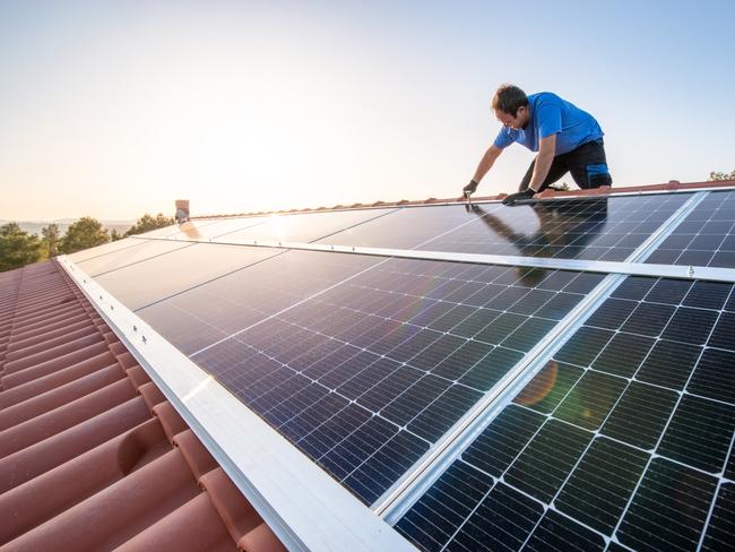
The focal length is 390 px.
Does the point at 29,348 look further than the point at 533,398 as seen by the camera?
Yes

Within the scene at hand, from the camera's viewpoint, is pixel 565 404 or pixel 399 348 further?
pixel 399 348

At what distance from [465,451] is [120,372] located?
4199mm

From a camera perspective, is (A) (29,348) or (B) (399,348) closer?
(B) (399,348)

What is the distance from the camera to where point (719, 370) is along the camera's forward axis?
225 cm

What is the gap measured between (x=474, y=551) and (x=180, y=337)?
13.4 feet

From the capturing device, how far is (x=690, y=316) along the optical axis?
280 cm

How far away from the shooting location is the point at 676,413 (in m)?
2.05

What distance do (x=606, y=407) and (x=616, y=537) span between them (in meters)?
0.78

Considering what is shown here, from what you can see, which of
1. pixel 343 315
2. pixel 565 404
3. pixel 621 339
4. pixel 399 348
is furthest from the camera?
pixel 343 315

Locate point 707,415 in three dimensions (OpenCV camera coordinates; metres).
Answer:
(1.75, 0.72, 1.99)

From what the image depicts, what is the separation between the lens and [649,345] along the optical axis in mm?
2604

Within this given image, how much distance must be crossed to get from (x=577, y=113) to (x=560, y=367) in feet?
21.7

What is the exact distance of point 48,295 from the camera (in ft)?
33.6

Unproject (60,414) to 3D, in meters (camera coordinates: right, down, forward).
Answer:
(-3.04, 1.37, 3.82)

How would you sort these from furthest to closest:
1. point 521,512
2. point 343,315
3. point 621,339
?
point 343,315, point 621,339, point 521,512

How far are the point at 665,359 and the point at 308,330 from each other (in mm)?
3013

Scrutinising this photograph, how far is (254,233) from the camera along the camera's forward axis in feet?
37.4

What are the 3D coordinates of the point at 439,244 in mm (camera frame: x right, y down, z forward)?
(1109, -480, 5961)

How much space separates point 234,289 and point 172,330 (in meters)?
1.35

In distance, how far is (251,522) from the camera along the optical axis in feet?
7.19

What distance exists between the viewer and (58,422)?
3.74m

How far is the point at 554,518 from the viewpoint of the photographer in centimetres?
168
